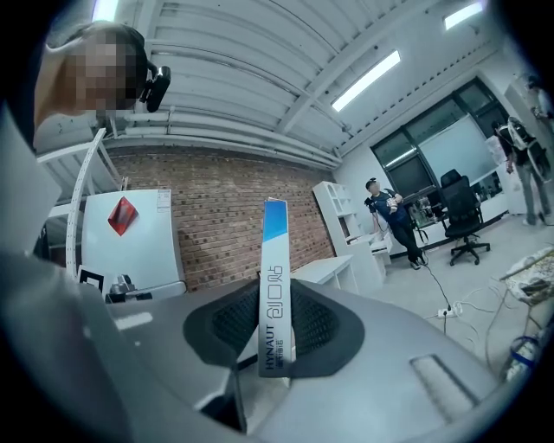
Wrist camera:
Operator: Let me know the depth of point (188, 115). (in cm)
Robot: 101.6 centimeters
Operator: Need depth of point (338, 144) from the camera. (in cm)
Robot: 288.6 centimeters
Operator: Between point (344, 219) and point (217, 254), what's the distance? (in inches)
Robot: 97.0 inches
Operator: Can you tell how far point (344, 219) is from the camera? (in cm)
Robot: 259.6 centimeters
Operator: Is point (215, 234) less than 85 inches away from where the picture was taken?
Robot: Yes
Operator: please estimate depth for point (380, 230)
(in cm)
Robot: 194.4 centimeters
